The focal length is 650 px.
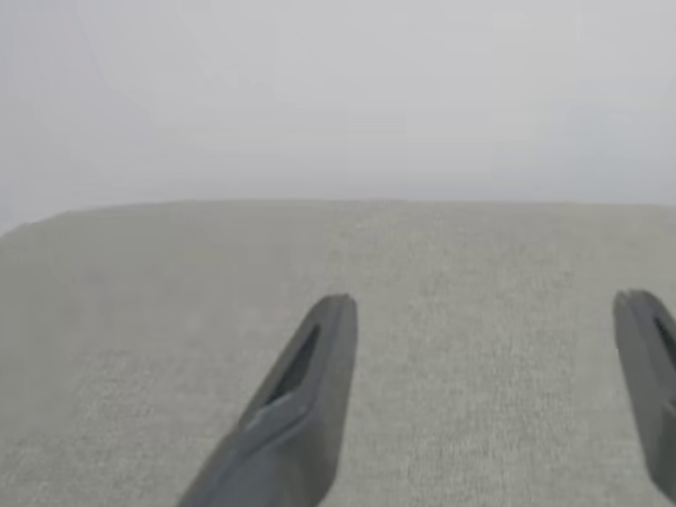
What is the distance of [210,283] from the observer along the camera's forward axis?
40.2cm

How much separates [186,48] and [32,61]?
0.133 metres

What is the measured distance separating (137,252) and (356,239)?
0.137 metres

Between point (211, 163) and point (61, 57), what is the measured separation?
0.147 m

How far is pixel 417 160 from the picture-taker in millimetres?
603

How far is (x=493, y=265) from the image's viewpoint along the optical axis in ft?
1.250

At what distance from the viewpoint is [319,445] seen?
0.304 feet

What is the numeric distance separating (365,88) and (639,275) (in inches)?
12.23

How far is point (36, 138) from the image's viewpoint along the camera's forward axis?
648mm

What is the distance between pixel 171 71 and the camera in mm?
593

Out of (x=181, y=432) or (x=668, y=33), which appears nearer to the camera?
(x=181, y=432)

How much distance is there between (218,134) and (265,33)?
10.4cm

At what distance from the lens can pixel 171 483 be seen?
278 mm

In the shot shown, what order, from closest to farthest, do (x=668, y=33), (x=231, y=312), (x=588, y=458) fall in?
(x=588, y=458) → (x=231, y=312) → (x=668, y=33)

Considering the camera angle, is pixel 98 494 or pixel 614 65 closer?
pixel 98 494

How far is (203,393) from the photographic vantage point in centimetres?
32.2

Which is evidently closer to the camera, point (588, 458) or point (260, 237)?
point (588, 458)

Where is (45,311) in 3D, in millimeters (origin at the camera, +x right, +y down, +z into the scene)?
(-157, 31, 405)

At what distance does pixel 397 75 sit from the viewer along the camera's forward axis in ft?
1.858

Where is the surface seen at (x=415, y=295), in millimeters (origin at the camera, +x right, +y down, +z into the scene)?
(43, 24, 363)

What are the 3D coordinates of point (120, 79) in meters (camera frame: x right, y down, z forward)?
(-0.182, -0.150, 0.604)

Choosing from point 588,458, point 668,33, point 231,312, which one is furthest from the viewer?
point 668,33

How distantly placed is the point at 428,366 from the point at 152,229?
0.791 ft
